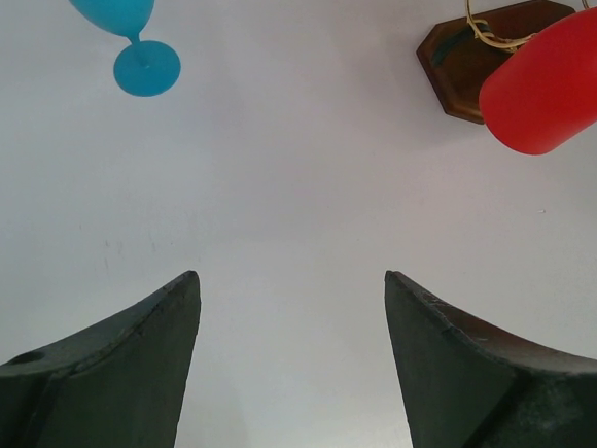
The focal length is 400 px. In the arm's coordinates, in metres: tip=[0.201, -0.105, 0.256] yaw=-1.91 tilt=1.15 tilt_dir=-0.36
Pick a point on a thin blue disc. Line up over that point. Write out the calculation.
Thin blue disc: pixel (146, 68)
Going straight down, the gripper lands at: (285, 320)
Error right in the image ≈ -0.159 m
Error up in the image ≈ 0.278 m
Image right, in the arm's axes = (cos(yaw), sin(yaw)) = (cos(-1.91), sin(-1.91)) = (-0.333, -0.943)
Image up, in the arm's axes = (-sin(yaw), cos(yaw)) = (0.943, -0.333)
Move = error right × image right + error up × image up = -0.159 × (-0.333, -0.943) + 0.278 × (0.943, -0.333) = (0.315, 0.057) m
Goal = tip + move = (0.201, -0.105) + (0.315, 0.057) = (0.516, -0.048) m
Length of the move = √(0.315² + 0.057²) = 0.320 m
Already lined up (within 0.02 m)? 0.320 ≥ 0.02, so no
